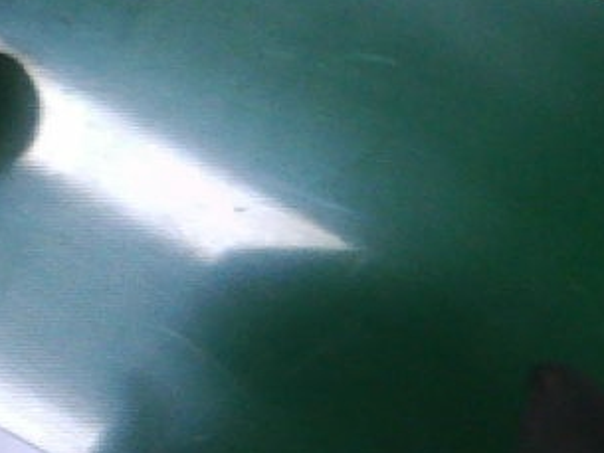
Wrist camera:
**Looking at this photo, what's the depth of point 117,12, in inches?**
8.7in.

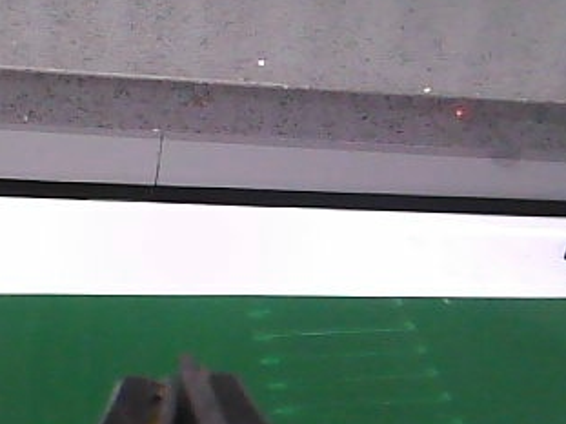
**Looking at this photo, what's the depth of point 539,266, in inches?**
24.6in.

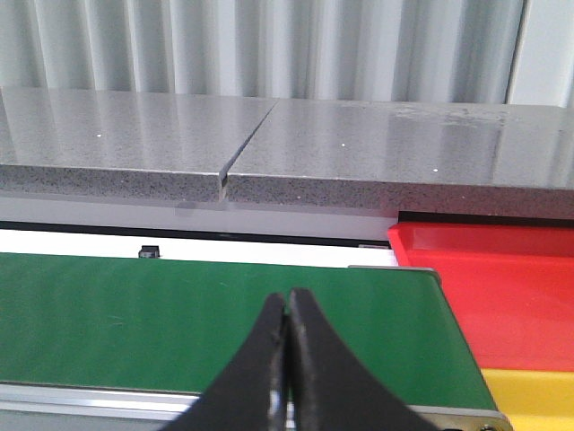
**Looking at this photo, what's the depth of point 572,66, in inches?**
39.6in.

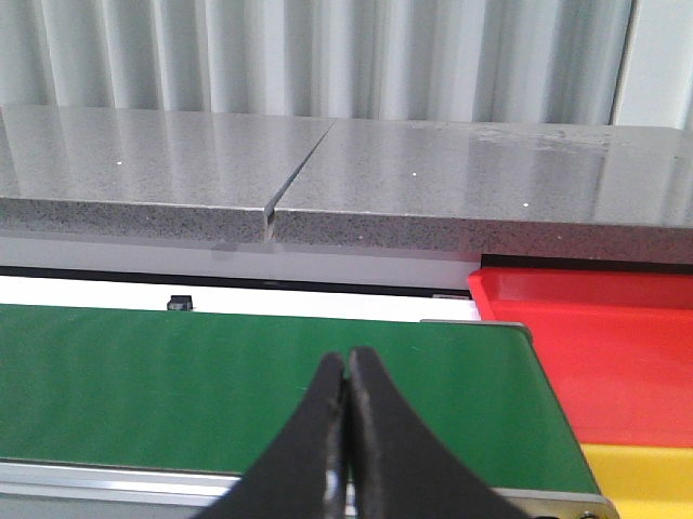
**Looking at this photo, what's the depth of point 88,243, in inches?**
23.0in.

